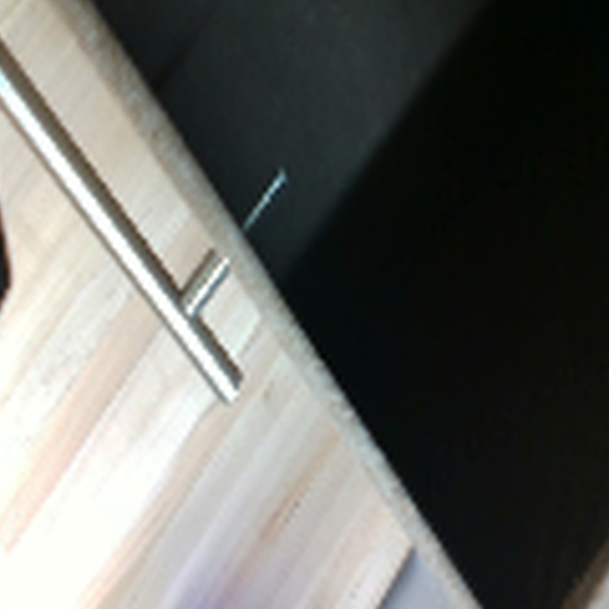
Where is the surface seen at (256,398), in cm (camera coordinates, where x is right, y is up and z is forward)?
(-4.8, -7.0, 62.6)

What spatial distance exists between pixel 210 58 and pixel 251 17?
0.026 m

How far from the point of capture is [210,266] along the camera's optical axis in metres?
0.245

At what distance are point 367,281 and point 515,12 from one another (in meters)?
0.140

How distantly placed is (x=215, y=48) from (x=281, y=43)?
3.4cm

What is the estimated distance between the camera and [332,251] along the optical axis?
1.155 ft

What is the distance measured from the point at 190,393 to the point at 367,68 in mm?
338

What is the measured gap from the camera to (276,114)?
0.331m

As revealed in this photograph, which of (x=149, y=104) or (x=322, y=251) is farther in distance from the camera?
(x=322, y=251)

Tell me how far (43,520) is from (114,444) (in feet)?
0.259

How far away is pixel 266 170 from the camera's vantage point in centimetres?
33.5

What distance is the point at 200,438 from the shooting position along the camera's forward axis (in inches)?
24.21

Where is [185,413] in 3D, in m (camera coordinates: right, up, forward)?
(-0.114, -0.078, 0.605)

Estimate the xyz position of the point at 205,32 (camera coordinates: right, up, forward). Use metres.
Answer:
(-0.049, 0.101, 0.312)

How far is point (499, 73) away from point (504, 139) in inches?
1.10

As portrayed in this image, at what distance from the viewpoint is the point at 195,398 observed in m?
0.605

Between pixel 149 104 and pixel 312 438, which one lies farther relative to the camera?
pixel 312 438

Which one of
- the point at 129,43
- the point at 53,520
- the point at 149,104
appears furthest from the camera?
the point at 53,520

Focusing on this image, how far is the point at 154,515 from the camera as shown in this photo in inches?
24.20

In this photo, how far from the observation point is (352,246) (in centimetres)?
35.4

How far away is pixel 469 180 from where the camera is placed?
0.363 meters

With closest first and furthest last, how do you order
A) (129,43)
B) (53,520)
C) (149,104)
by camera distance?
(149,104), (129,43), (53,520)

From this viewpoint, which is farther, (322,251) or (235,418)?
(235,418)
